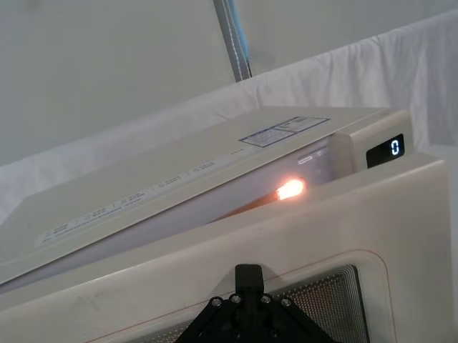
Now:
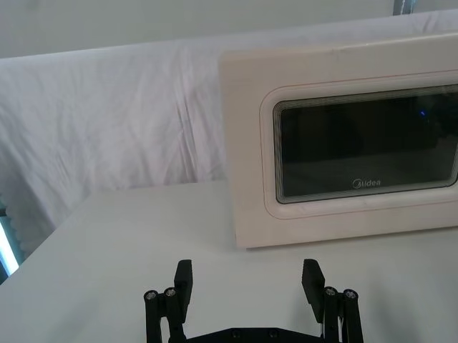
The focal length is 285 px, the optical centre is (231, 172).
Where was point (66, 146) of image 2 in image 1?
out of view
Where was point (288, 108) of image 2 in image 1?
out of view
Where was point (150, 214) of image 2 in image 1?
out of view
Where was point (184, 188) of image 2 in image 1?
out of view
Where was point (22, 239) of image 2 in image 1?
out of view
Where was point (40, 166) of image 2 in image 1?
out of view
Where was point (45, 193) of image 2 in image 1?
out of view
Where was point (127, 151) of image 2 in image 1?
out of view
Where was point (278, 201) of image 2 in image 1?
out of view
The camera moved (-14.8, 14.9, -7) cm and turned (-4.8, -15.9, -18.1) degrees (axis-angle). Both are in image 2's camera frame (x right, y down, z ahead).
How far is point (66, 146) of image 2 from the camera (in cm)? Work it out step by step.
Same point in image 1: out of view, so can't triangulate
Depth ~ 66.7 cm
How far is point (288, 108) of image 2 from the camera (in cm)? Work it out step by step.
Same point in image 1: out of view, so can't triangulate
Depth ~ 30.8 cm
